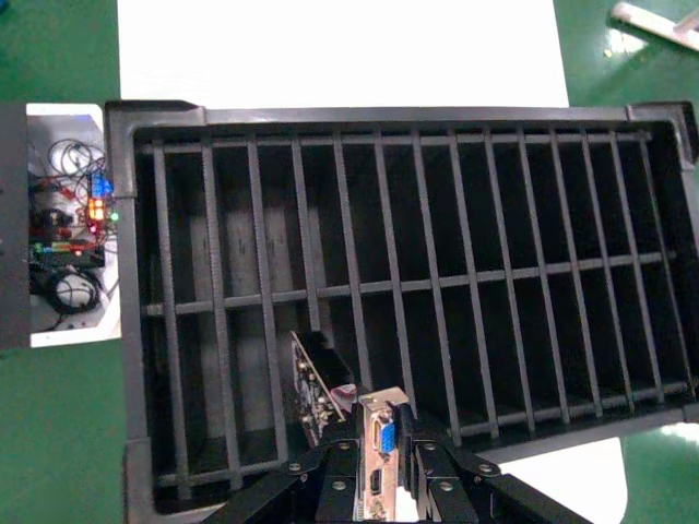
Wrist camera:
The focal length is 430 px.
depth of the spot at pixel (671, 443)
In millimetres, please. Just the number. 1411
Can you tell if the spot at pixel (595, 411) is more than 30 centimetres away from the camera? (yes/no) yes
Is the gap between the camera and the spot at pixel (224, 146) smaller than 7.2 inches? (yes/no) no
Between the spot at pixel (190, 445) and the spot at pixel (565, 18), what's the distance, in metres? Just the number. 1.862
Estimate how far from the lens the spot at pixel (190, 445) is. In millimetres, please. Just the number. 365
